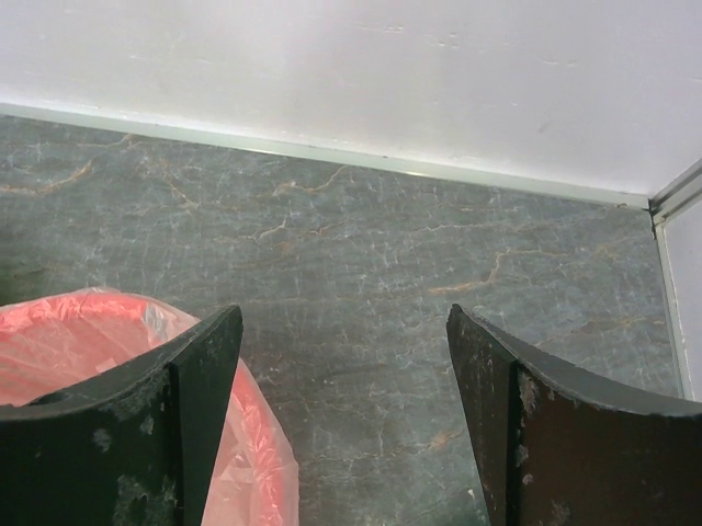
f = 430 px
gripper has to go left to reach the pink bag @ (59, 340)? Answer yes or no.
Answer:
yes
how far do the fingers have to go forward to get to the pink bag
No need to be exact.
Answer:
6 centimeters
